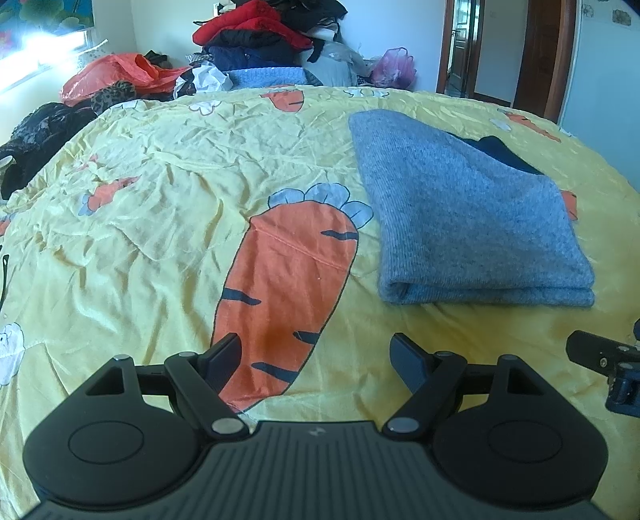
Operator: Where along the depth axis is the pink bag at (394, 67), counting from the camera?
Robot: 1668 millimetres
Operator: Could you tell me how far apart the orange plastic bag at (116, 74) and the yellow carrot-print bedspread at (159, 223) really are?
Robot: 881 millimetres
Operator: Work out whether the spot at (479, 35) or the folded grey knit garment at (464, 211) is the more distant one.
Robot: the spot at (479, 35)
Operator: What distance separates the yellow carrot-print bedspread at (159, 223) from the camera?
Robot: 257 millimetres
Operator: distance camera the spot at (429, 394)
Robot: 69 millimetres
Operator: what is distance of the orange plastic bag at (116, 74) to the camera
Robot: 670 millimetres
